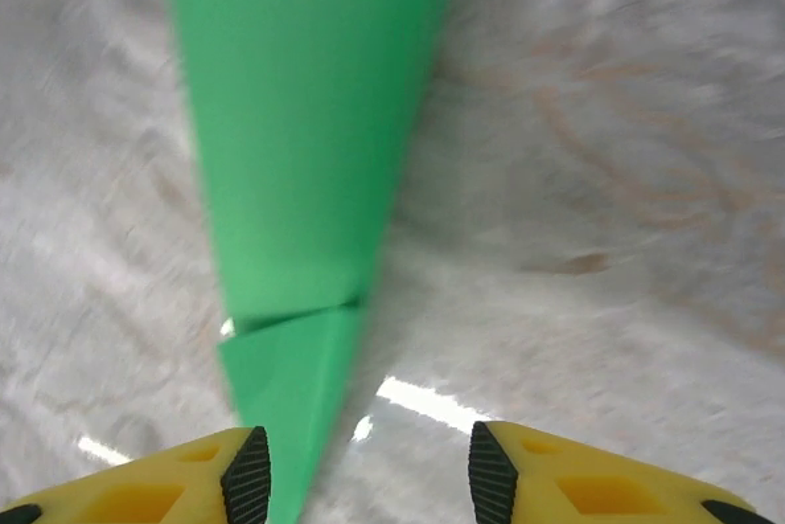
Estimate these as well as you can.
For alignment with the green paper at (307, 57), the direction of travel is left.
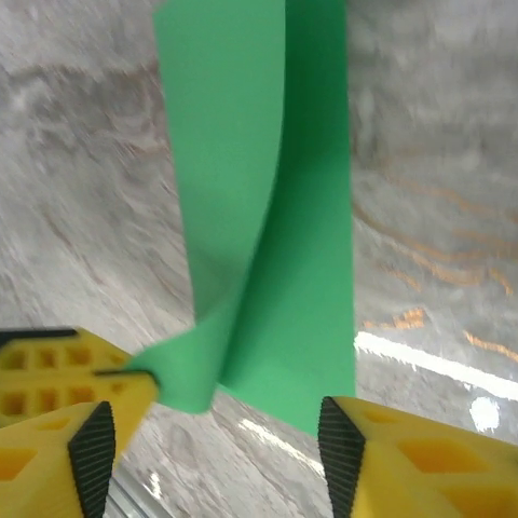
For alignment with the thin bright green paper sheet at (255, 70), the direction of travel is right.
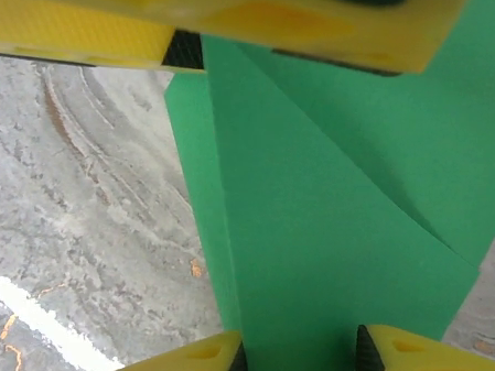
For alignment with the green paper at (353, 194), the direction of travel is right.
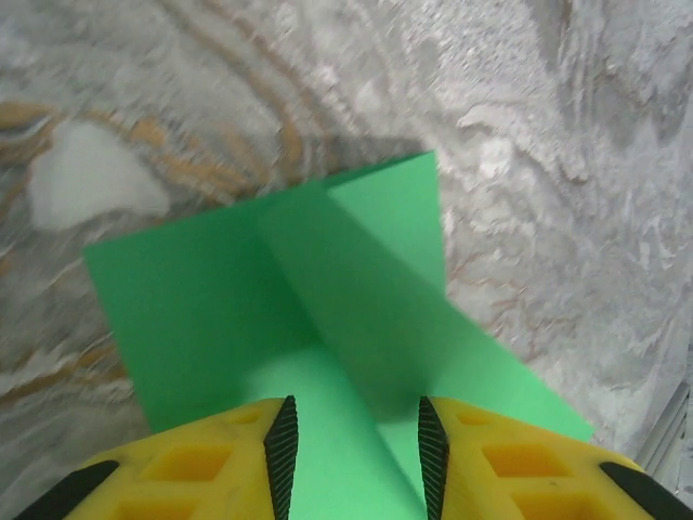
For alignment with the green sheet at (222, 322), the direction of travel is left.
